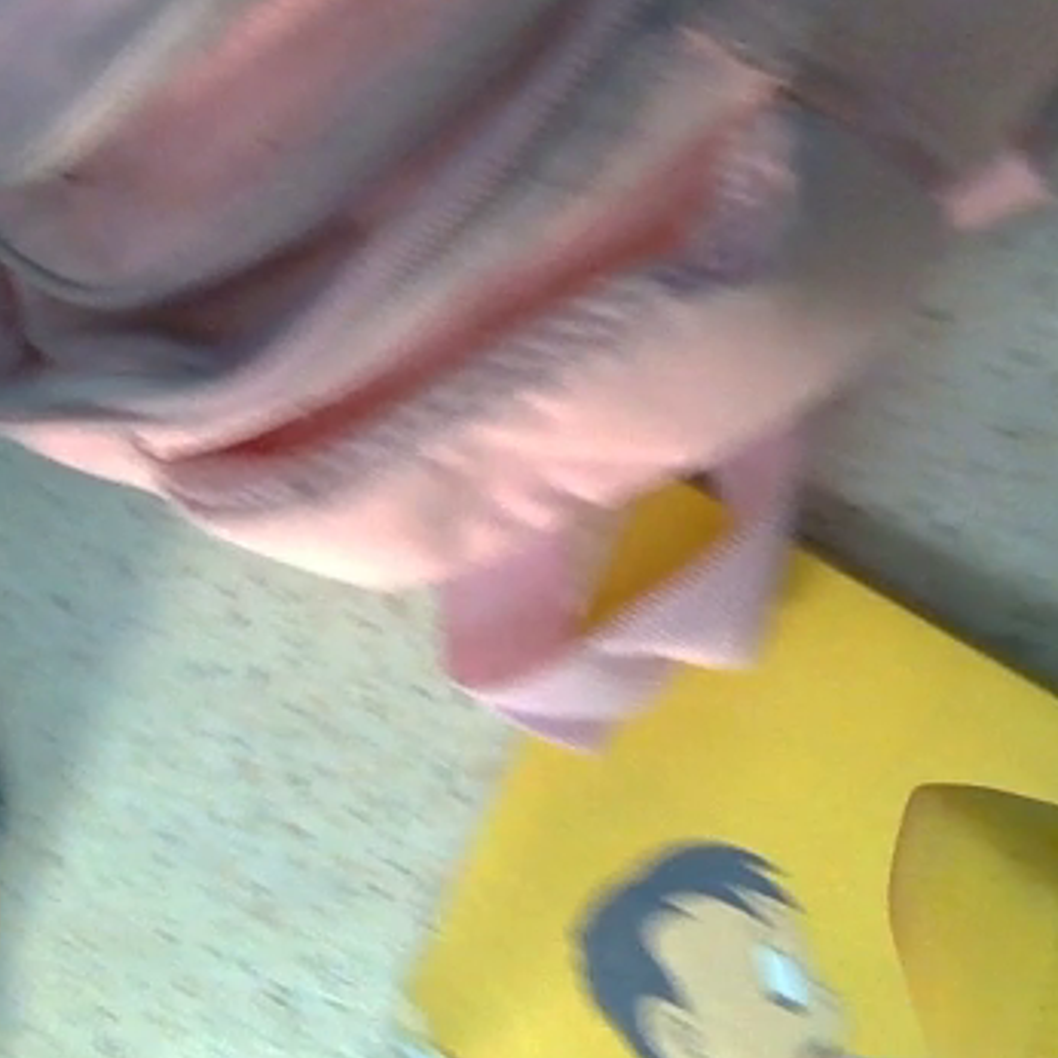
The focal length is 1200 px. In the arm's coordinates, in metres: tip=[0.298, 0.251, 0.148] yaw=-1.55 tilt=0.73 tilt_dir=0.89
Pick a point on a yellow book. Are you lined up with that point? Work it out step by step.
Yellow book: pixel (839, 765)
Where the gripper would land if lowered straight down: (865, 607)
Gap right in the picture ≈ -0.005 m
Gap up in the picture ≈ -0.027 m
Picture right, in the arm's axes = (cos(yaw), sin(yaw)) = (cos(-1.55), sin(-1.55)) = (0.021, -1.000)
Picture up, in the arm's axes = (-sin(yaw), cos(yaw)) = (1.000, 0.021)
Move = gap right · picture right + gap up · picture up = -0.005 · (0.021, -1.000) + (-0.027) · (1.000, 0.021) = (-0.027, 0.004) m
Target = tip + move = (0.298, 0.251) + (-0.027, 0.004) = (0.271, 0.255) m
Distance to move = √((-0.027)² + 0.004²) = 0.027 m
Lined up (within 0.02 m)? 0.027 ≥ 0.02, so no
